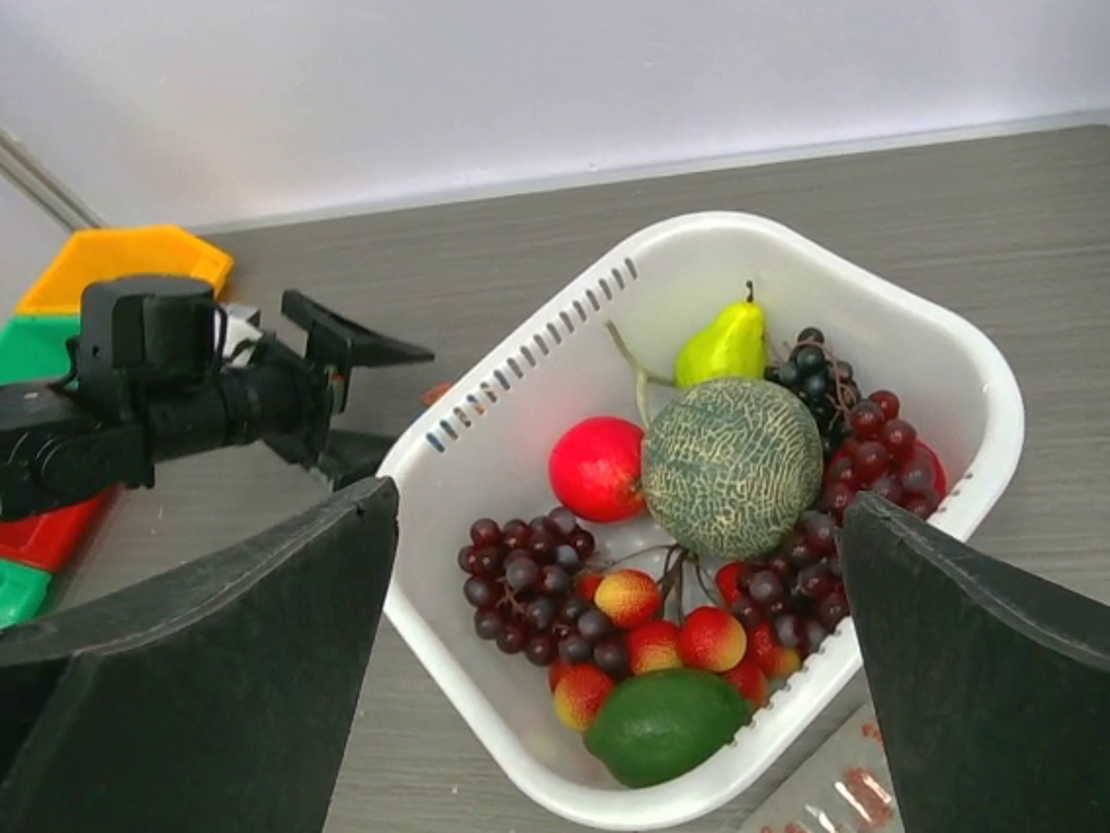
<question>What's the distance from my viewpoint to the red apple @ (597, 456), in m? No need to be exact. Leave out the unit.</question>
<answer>0.53</answer>
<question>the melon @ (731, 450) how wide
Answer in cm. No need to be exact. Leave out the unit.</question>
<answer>11</answer>
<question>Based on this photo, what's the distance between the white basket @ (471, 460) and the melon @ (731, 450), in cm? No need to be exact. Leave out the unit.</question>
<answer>18</answer>
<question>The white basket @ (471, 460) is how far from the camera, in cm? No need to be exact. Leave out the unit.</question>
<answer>51</answer>
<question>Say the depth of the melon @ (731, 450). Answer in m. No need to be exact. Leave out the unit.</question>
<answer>0.45</answer>
